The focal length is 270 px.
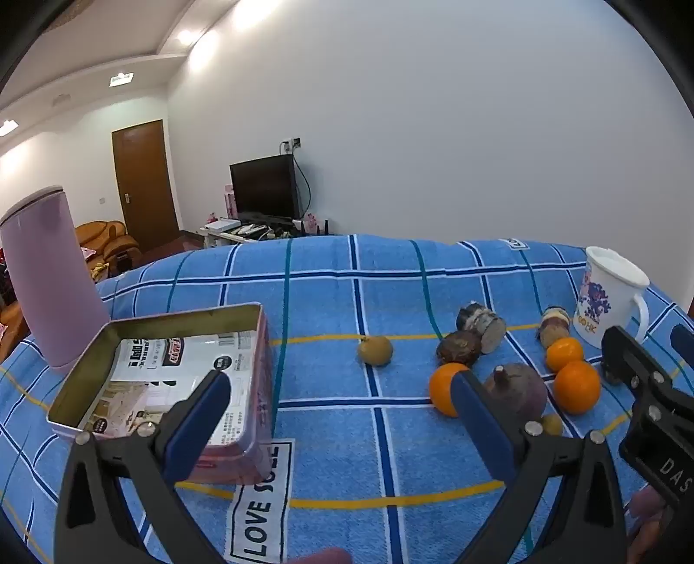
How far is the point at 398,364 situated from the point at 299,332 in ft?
0.34

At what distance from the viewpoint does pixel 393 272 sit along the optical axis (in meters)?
0.29

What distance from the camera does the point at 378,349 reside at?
0.707ft

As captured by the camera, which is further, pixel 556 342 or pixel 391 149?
pixel 391 149

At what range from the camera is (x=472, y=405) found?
0.08 metres

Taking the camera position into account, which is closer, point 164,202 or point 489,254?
point 489,254

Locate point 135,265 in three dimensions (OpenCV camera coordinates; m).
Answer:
(-2.352, -0.361, 2.380)

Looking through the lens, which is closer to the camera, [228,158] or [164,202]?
[228,158]

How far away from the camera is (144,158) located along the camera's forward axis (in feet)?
9.13

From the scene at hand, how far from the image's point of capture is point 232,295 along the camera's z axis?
289 millimetres

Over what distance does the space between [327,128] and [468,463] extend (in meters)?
1.66

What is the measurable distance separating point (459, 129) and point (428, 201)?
396 millimetres

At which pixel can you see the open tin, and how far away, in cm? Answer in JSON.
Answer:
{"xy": [130, 347], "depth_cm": 22.8}

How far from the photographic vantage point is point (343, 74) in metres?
1.10

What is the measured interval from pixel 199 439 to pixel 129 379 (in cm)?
21.3

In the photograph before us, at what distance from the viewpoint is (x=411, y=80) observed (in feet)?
3.03

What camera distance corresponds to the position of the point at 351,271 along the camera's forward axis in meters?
0.30

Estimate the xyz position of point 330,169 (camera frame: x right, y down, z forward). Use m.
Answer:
(-0.060, -0.771, 1.474)
